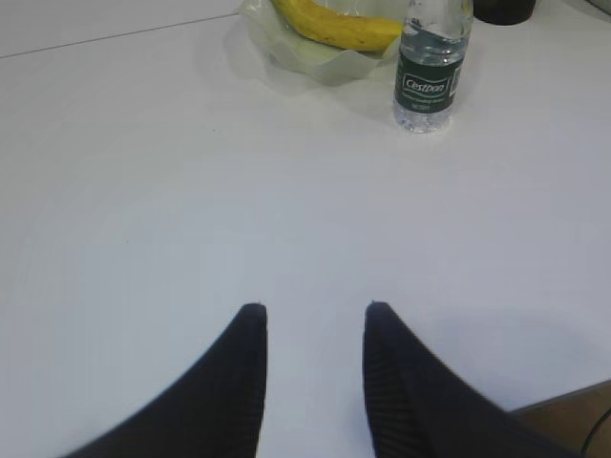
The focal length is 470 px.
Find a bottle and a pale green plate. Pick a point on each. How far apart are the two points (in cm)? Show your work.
Bottle: at (437, 24), depth ≈ 39.6 cm
Pale green plate: at (284, 48), depth ≈ 52.6 cm
Offset across the image ≈ 13.6 cm
Depth offset = 52.6 − 39.6 = 13.0 cm
Straight-line distance = √(offset across the image² + depth offset²) = √(13.6² + 13.0²) = 18.8 cm
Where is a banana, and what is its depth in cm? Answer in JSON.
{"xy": [315, 21], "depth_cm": 57.7}
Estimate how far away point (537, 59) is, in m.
0.552
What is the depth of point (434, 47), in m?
0.408
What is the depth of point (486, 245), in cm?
39.2
